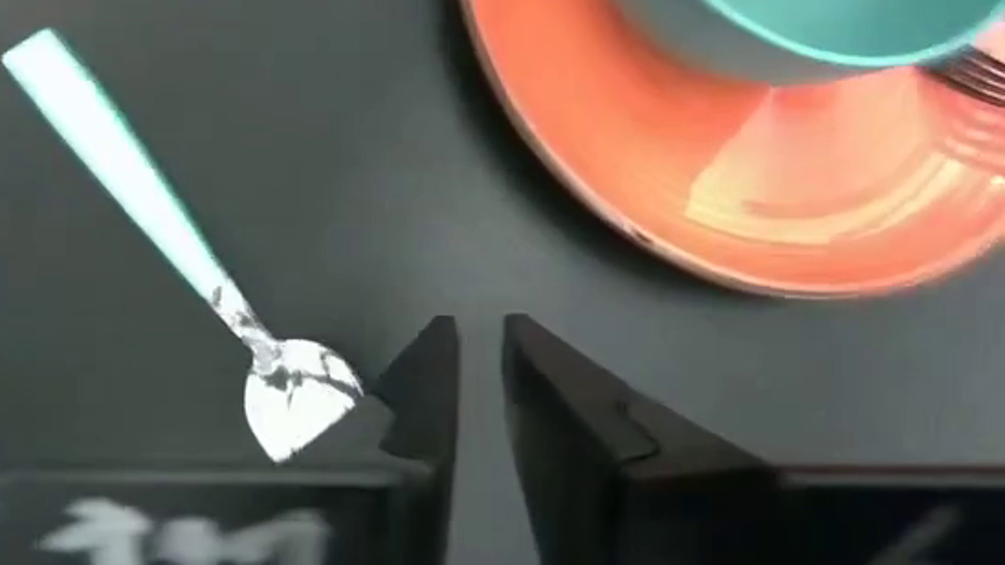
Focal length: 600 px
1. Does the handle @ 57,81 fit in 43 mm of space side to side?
Yes.
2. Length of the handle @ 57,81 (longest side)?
That's around 150 mm.
